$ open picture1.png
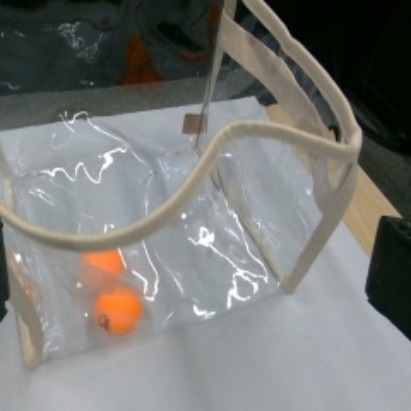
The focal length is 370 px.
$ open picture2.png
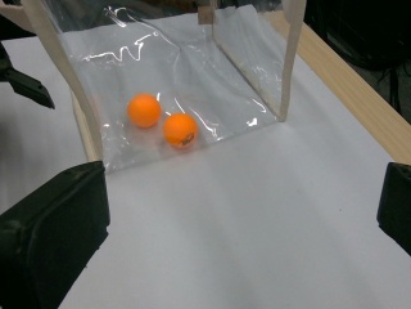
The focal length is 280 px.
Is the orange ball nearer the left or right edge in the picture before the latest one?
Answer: left
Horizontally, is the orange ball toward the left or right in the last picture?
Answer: left
